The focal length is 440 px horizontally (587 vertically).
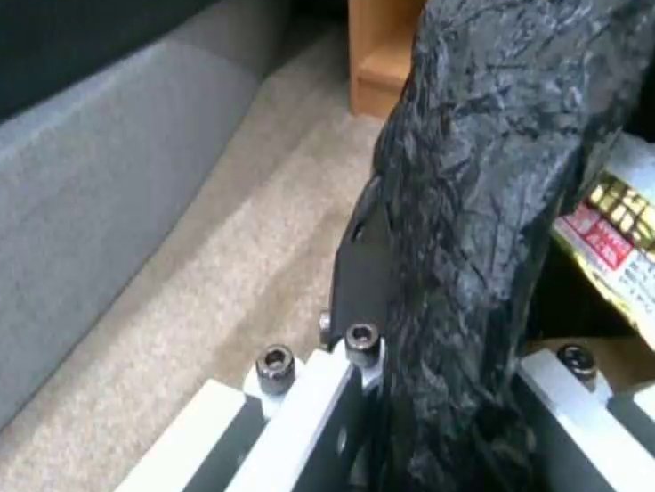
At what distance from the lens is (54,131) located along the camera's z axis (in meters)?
0.423

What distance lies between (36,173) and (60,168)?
22 mm

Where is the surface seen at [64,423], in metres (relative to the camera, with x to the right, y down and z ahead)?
(-0.247, 0.125, 0.431)

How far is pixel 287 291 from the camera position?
514 mm

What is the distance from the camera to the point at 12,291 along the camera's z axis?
16.25 inches

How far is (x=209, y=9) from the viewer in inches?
24.71

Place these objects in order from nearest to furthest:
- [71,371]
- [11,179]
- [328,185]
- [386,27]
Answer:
[11,179] → [71,371] → [328,185] → [386,27]

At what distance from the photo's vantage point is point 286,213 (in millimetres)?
606

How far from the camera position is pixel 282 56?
941 mm

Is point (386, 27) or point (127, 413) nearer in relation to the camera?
point (127, 413)

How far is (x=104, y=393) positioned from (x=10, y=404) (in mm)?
79

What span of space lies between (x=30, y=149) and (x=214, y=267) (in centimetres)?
20.9

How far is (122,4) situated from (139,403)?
301 millimetres

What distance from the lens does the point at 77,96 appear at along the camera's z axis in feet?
1.454

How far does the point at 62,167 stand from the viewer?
0.436 m

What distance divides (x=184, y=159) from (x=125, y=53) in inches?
5.55

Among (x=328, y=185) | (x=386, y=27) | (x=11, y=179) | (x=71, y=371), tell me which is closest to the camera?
(x=11, y=179)

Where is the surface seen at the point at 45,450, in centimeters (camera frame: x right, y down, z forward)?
(-25.4, 13.8, 41.6)

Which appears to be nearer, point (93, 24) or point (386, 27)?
point (93, 24)

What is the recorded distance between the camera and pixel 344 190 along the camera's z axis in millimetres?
629

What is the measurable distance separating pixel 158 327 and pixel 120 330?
0.042m

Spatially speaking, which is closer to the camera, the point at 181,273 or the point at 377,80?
the point at 181,273

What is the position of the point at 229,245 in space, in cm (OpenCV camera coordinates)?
(-12.5, -0.1, 57.1)
